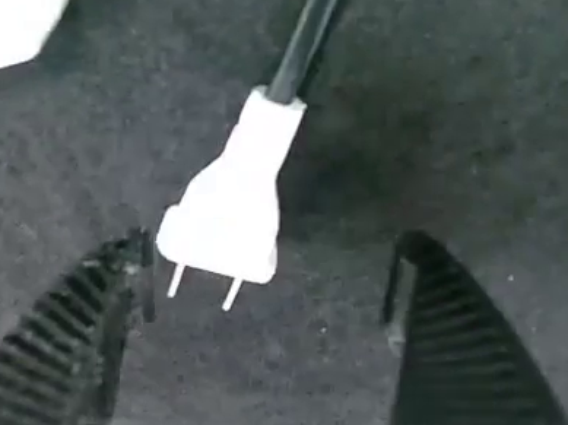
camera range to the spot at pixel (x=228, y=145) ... 5.0 in
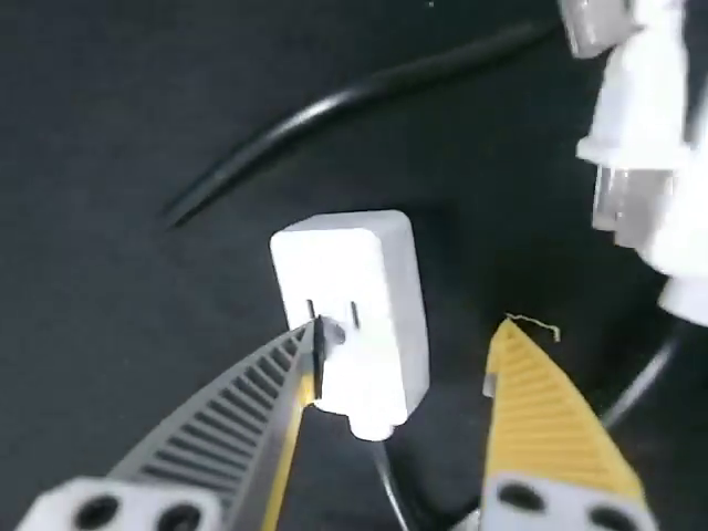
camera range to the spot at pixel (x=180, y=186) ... 5.0 in
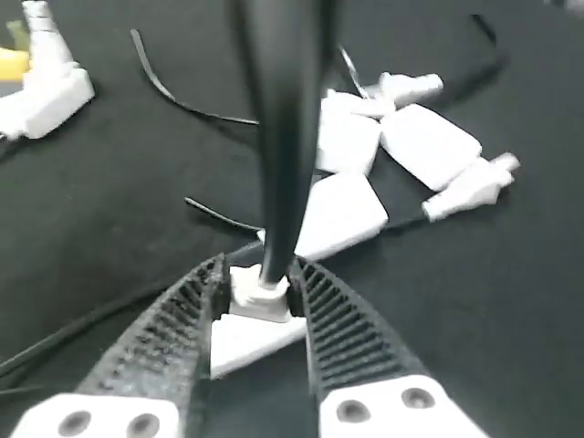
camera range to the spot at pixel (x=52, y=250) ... 8.1 in
